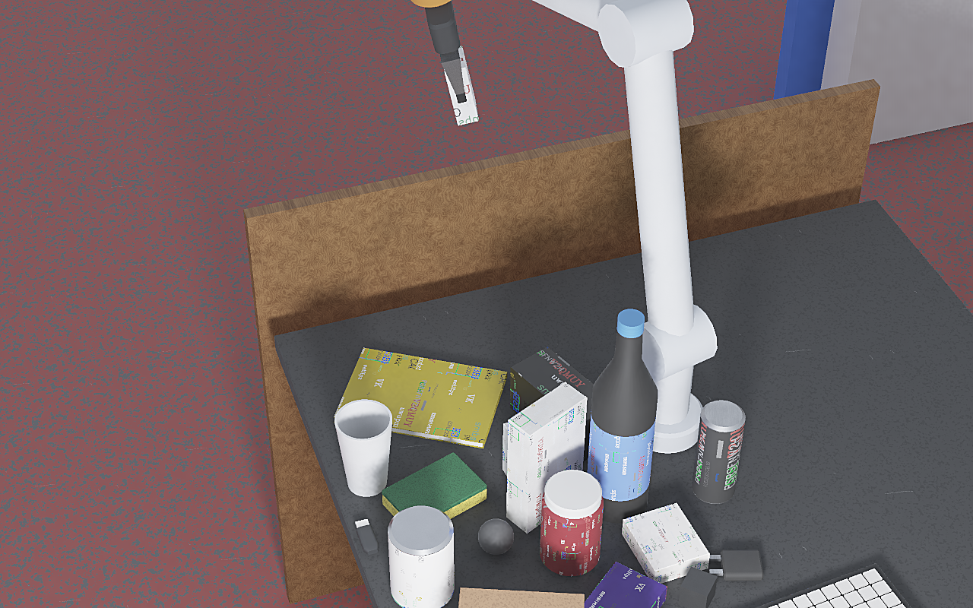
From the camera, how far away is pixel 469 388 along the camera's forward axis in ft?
7.404

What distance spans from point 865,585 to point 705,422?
0.862ft

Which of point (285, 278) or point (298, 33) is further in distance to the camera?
point (298, 33)

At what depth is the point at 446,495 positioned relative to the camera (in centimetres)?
209.5

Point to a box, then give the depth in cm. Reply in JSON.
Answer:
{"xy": [543, 451], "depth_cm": 201.0}

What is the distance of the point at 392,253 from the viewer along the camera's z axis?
240.1 cm

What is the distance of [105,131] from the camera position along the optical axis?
378.3cm

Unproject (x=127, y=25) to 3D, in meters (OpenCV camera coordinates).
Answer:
(-0.852, -0.661, 4.103)

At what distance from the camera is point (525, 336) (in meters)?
2.348

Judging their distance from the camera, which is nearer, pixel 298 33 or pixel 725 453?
pixel 725 453

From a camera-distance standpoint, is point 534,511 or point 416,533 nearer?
point 416,533

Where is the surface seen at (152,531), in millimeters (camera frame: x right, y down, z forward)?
(-565, 385, 2922)

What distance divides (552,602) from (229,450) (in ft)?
4.231

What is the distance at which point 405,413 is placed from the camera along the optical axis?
2223mm

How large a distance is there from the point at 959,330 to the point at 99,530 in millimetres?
1460

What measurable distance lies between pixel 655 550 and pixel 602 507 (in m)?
0.096

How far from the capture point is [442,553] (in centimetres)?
193.3

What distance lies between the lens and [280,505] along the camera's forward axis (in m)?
2.650
